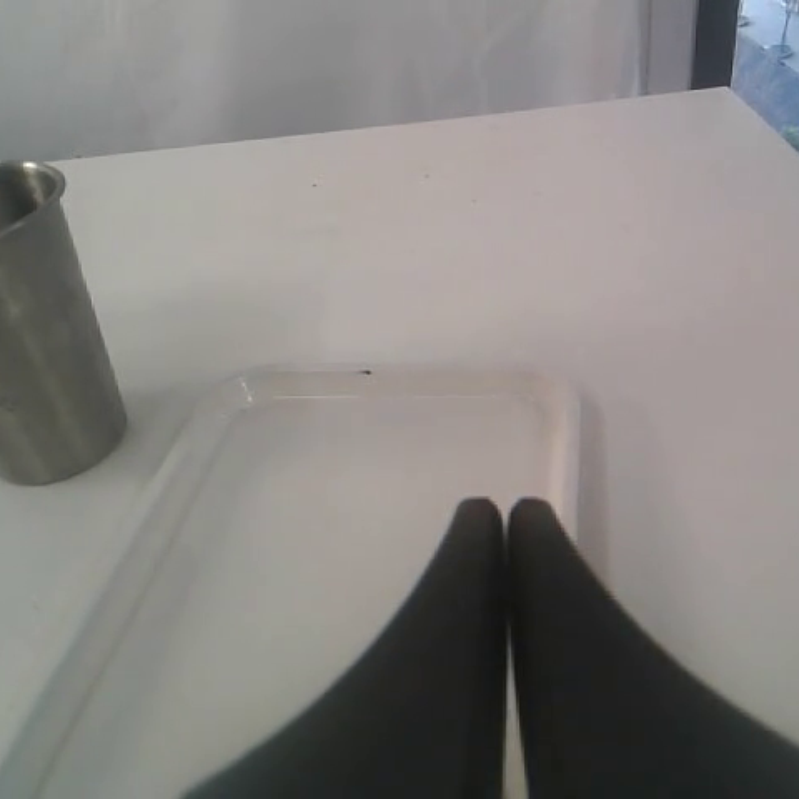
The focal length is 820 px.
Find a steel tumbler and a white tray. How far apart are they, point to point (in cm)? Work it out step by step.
Steel tumbler: at (39, 406), depth: about 35.6 cm
White tray: at (290, 520), depth: about 35.2 cm
Difference across the image: about 11.9 cm
Depth difference = 35.6 - 35.2 = 0.4 cm
Distance = sqrt(difference across the image^2 + depth difference^2) = sqrt(11.9^2 + 0.4^2) = 11.9 cm
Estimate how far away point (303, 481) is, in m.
0.371
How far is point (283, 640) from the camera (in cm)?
30.3
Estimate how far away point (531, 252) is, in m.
0.538
